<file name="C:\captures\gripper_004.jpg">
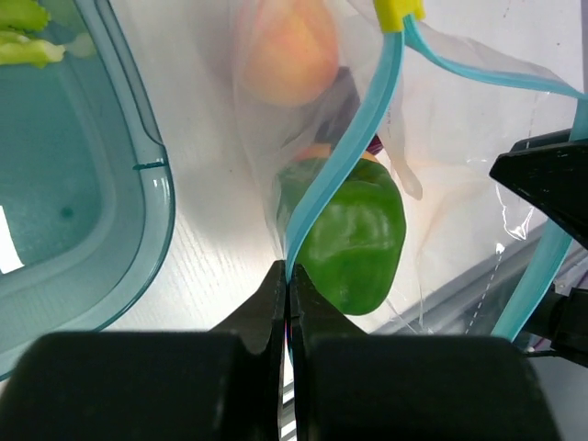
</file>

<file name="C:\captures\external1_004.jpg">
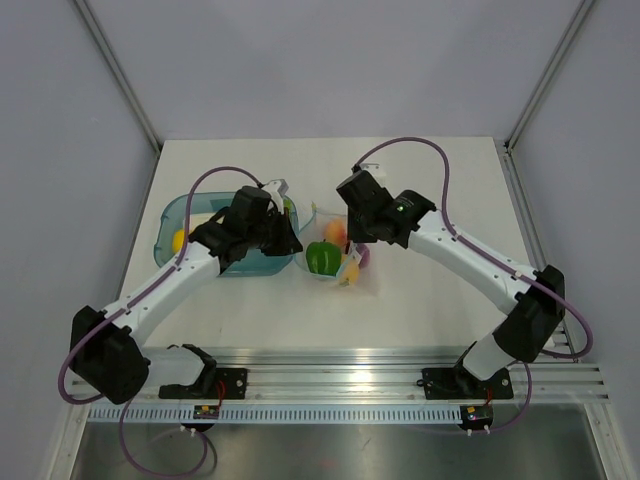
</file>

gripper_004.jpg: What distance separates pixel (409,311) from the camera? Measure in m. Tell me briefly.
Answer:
About 0.424 meters from the camera.
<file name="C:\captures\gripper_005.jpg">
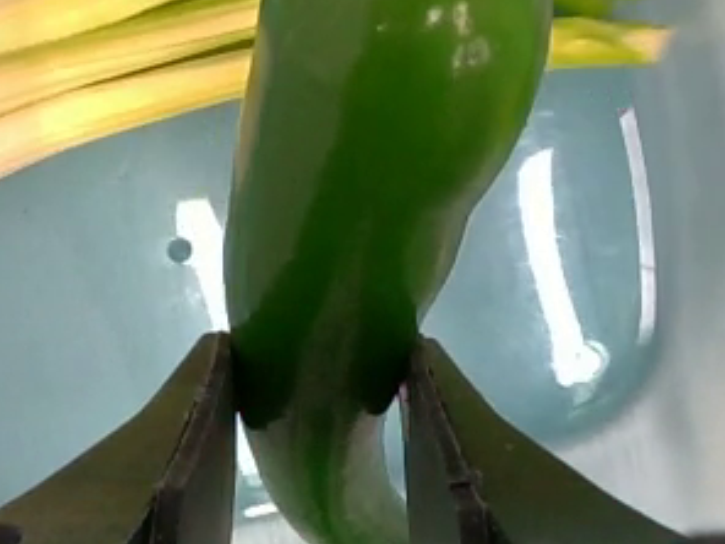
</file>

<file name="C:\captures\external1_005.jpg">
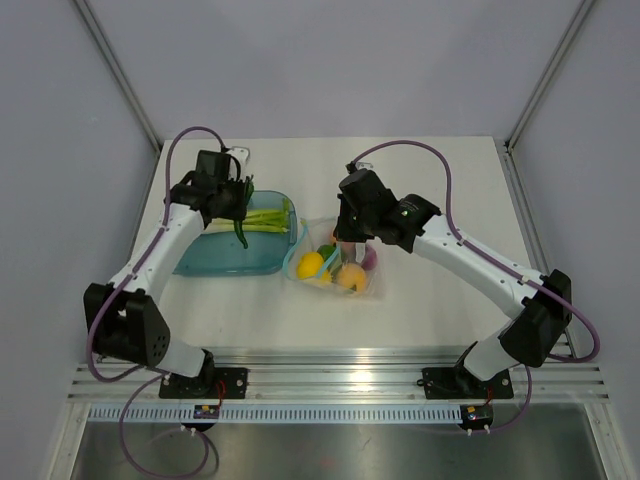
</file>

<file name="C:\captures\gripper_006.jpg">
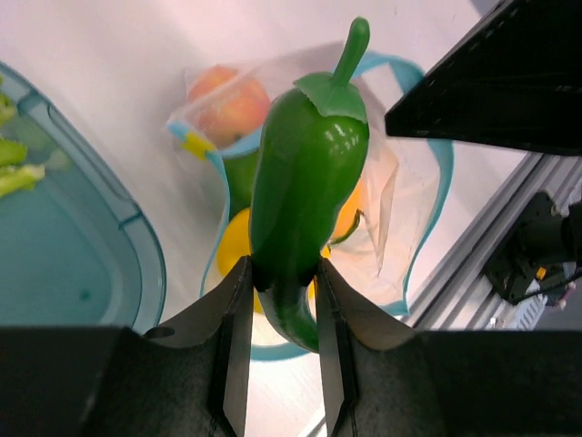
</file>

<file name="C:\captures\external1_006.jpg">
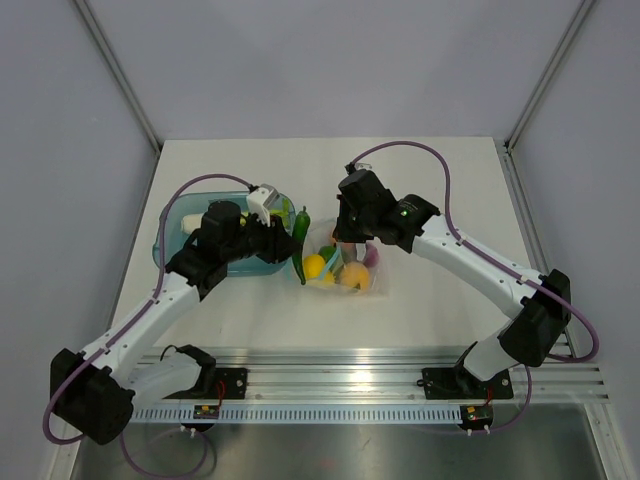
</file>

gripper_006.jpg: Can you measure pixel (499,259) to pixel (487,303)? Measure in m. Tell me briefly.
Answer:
approx 0.065 meters
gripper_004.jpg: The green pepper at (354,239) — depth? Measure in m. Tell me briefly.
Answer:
Close to 0.181 meters.
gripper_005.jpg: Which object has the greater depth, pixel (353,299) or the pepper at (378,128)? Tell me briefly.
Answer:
pixel (353,299)
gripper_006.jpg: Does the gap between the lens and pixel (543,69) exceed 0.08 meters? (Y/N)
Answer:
Y
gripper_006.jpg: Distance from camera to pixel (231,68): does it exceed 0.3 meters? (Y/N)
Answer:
Y
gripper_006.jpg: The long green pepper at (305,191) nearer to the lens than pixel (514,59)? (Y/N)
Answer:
Y
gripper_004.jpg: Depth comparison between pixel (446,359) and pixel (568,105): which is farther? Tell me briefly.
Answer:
Looks like pixel (568,105).
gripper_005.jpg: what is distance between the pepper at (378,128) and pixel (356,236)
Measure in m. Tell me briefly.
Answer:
Close to 0.016 meters.
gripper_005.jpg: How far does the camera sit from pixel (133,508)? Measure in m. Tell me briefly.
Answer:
Roughly 0.081 meters.
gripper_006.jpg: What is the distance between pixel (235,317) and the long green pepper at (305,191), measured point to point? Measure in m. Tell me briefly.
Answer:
0.039 meters or so.
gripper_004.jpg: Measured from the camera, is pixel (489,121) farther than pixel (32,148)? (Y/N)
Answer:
Y
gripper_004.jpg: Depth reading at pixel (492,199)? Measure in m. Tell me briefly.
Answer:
Maybe 0.474 meters.
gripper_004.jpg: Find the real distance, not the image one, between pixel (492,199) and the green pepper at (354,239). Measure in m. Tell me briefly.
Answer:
Around 0.377 meters.
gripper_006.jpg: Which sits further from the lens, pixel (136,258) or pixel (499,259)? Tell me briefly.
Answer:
Pixel (499,259) sits farther back.
